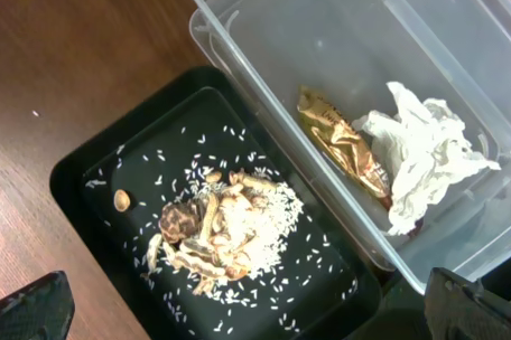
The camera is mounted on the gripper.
Laterally, the shallow black tray at (197, 105) lies away from the gripper tips by 54 mm to the left.
Centering the tool tip on the white tissue at (424, 152) calls for a sideways translation of 148 mm to the right.
The gripper's remaining advance to be level with the foil wrapper at (332, 133) is 240 mm.
